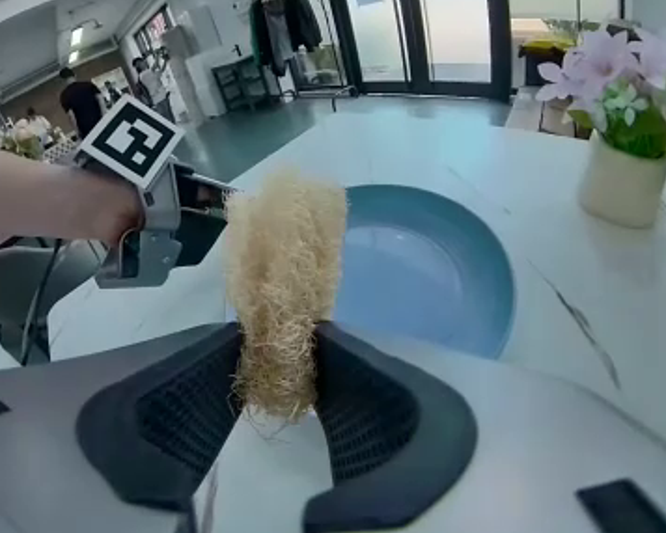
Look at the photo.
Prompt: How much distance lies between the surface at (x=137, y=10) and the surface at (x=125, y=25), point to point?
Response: 41.7 centimeters

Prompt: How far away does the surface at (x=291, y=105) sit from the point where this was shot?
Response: 308.9 centimeters

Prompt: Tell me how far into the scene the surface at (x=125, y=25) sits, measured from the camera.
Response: 310.2 centimeters

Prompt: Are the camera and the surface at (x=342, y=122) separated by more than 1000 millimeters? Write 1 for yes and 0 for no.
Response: 0

